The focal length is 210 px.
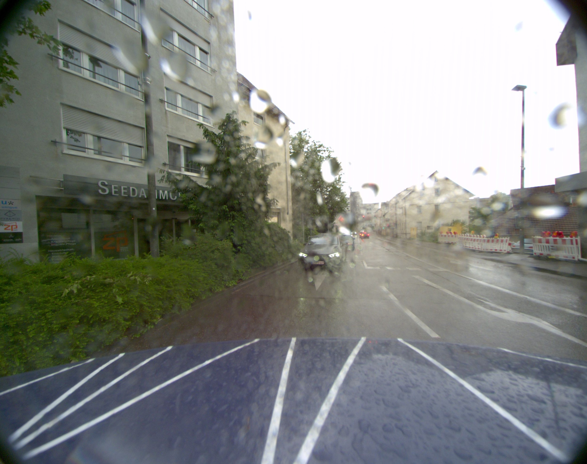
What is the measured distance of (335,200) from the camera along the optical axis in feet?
95.4

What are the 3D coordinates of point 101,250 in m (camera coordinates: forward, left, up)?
(9.15, 8.57, -0.71)

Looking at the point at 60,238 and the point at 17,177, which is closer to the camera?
the point at 17,177

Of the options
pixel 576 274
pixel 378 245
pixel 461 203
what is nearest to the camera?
pixel 576 274

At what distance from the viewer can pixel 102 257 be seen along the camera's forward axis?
9.20 meters

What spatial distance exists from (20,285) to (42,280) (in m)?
0.23

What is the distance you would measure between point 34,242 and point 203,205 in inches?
190

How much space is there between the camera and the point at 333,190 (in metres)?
28.0

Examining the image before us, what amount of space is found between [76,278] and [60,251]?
8.00 meters

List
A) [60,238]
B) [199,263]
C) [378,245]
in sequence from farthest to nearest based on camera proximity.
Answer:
1. [378,245]
2. [60,238]
3. [199,263]

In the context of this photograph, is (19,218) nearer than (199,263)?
No

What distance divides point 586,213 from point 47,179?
20.2 meters

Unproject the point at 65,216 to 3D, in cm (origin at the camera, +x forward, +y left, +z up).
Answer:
(1234, 1374, 104)

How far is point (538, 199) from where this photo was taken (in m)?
35.0

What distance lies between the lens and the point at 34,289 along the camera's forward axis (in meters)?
2.70

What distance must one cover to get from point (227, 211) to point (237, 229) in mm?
1345

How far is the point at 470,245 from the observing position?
17.3 m

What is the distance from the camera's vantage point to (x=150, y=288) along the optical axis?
3572mm

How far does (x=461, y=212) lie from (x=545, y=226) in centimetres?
1168

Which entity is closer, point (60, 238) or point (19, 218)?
point (19, 218)

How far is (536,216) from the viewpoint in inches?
982

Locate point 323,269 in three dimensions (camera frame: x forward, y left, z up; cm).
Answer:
(868, -121, -148)

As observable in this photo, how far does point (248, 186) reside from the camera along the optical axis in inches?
278
